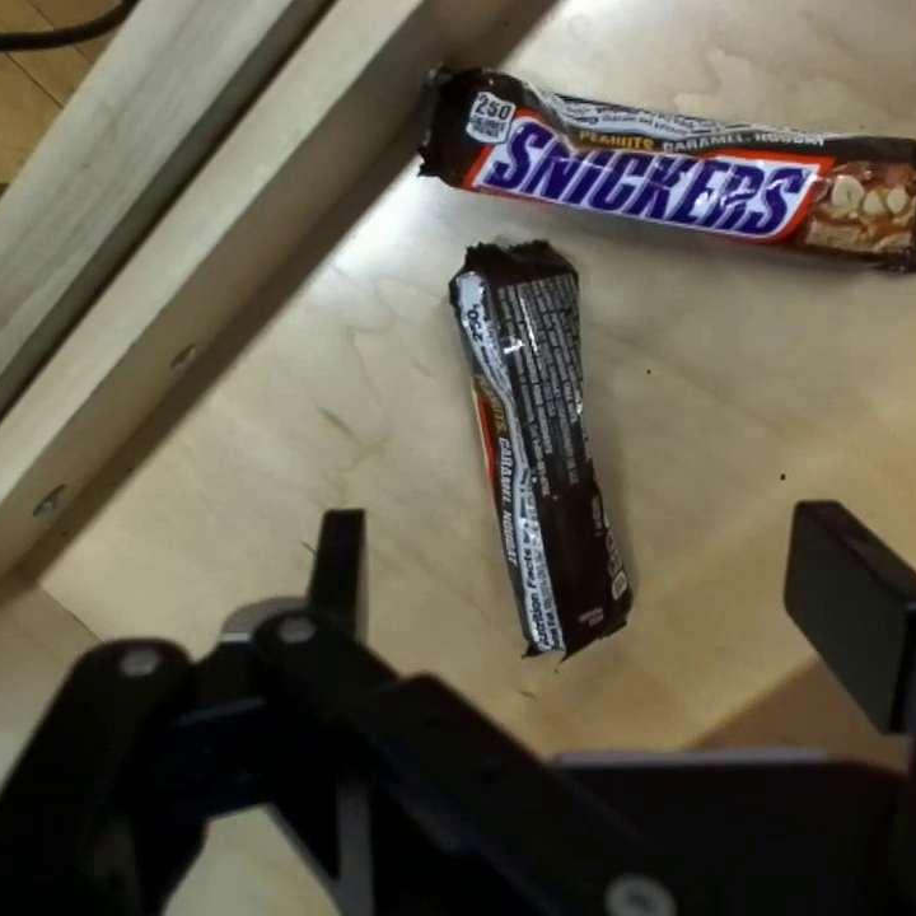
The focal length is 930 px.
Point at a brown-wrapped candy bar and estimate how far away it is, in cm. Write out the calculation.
Location: (849, 195)
Edge pixels: (689, 228), (708, 120)
Apparent size = sqrt((708 - 689)**2 + (228 - 120)**2) = 110 px
Actual size ~ 2.6 cm
Distance from the camera = focal length * actual size / apparent size = 930 * 2.6 / 110 = 22.0 cm
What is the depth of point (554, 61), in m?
0.253
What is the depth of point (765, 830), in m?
0.088
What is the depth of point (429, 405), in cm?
28.9
